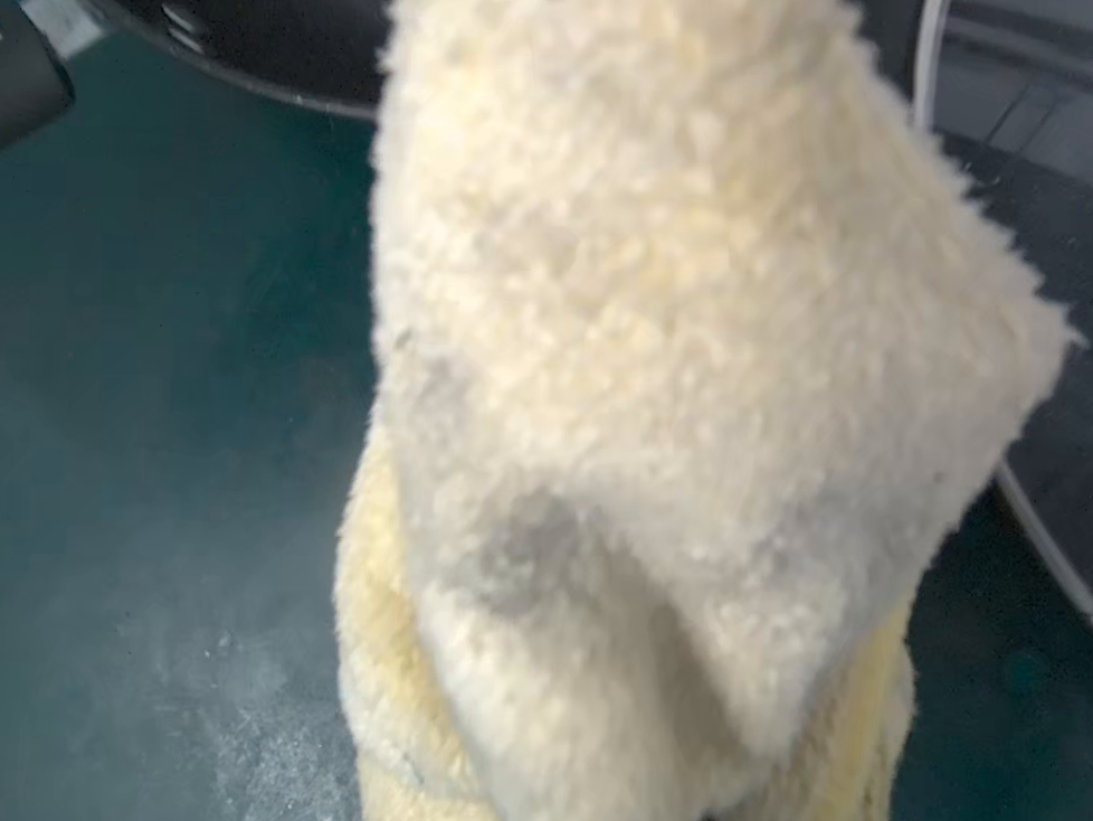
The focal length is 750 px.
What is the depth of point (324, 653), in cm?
24.8
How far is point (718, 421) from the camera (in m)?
0.061
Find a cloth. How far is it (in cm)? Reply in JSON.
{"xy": [718, 345], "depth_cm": 5.9}
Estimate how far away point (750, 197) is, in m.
0.057
